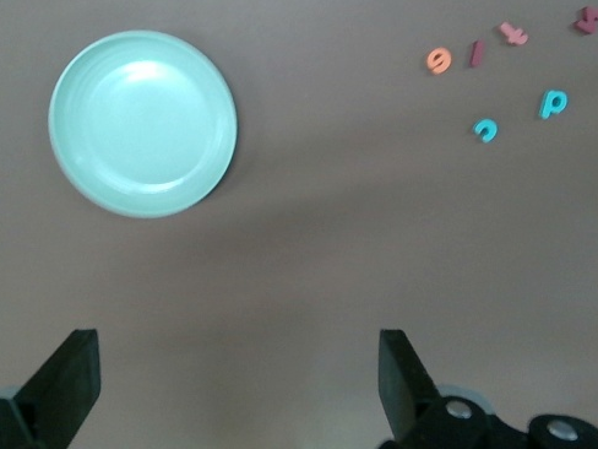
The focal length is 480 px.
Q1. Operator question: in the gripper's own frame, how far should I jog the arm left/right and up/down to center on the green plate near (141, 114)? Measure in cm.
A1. 13.1 centimetres to the left; 8.0 centimetres up.

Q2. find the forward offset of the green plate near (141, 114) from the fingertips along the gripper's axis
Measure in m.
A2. Approx. 0.364 metres.

